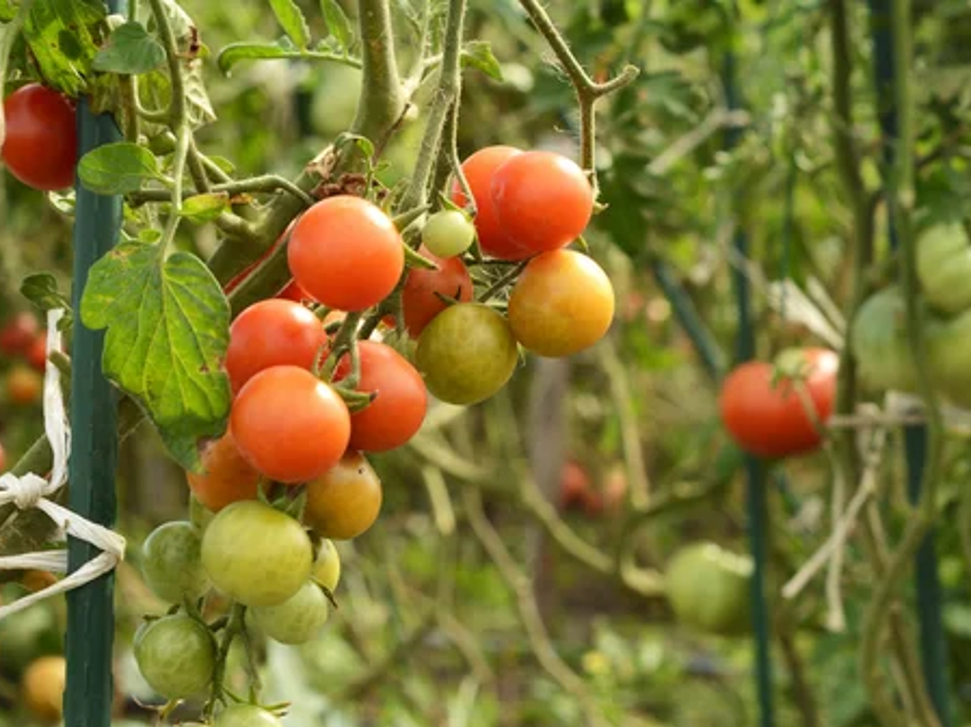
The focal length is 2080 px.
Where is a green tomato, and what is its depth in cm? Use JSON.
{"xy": [256, 554], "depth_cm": 51.8}
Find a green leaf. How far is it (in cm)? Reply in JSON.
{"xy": [163, 340], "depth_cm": 52.6}
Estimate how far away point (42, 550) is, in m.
0.582
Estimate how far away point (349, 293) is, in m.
0.522
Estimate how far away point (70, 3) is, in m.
0.553
